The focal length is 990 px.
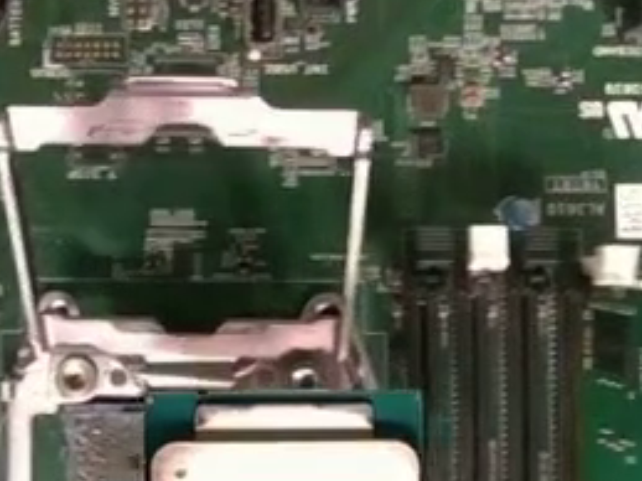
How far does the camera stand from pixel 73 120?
201 millimetres

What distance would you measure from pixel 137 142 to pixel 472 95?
0.070 meters

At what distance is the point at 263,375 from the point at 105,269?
39 millimetres

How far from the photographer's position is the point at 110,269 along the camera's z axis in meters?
0.203

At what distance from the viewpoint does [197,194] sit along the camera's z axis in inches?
8.01

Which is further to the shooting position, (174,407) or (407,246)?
(407,246)

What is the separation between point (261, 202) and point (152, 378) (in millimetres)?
42

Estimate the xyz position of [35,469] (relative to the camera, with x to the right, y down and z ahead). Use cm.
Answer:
(-5.8, 4.7, 20.1)

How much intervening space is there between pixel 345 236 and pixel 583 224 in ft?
0.162

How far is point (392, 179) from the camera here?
0.206m

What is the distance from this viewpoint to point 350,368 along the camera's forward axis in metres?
0.204

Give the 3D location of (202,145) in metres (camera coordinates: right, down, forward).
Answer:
(-0.025, -0.020, 0.203)

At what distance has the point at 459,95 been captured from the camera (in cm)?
20.7

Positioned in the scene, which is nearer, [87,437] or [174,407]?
[174,407]

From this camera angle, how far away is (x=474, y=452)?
0.678ft

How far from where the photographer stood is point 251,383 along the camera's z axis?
0.648 ft

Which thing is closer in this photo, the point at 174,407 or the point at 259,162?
the point at 174,407

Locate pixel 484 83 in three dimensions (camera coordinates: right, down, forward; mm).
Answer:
(34, -33, 207)

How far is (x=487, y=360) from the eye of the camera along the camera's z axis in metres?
0.205

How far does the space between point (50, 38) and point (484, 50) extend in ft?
0.299

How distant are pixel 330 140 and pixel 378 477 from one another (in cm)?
7.3
